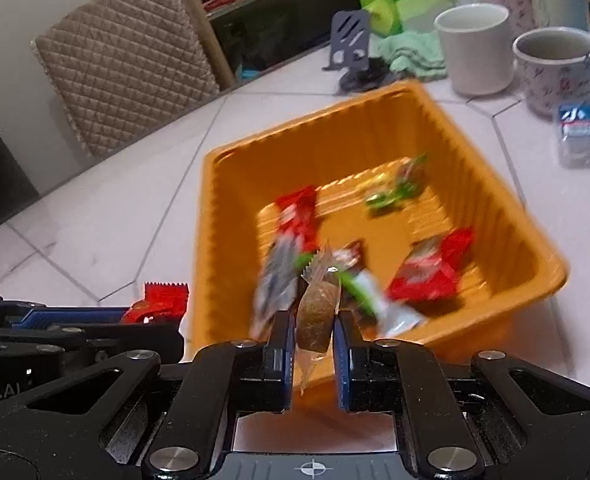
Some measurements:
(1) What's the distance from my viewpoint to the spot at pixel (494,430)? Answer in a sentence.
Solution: The range from the camera to the spot at pixel (494,430) is 71 mm.
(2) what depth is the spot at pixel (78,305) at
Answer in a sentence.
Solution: By my estimate, the spot at pixel (78,305) is 463 mm from the camera.
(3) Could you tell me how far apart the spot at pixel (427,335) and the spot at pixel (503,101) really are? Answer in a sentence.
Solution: The Euclidean distance from the spot at pixel (427,335) to the spot at pixel (503,101) measures 346 mm.
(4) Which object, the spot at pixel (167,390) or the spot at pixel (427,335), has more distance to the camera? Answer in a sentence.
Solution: Between the spot at pixel (167,390) and the spot at pixel (427,335), the more distant from the lens is the spot at pixel (427,335).
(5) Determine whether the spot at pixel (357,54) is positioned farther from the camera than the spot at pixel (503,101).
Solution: Yes.
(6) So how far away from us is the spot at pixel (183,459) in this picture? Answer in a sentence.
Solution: Measured from the camera, the spot at pixel (183,459) is 58 mm away.
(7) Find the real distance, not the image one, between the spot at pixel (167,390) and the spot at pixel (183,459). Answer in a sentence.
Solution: The spot at pixel (167,390) and the spot at pixel (183,459) sit about 28 mm from each other.
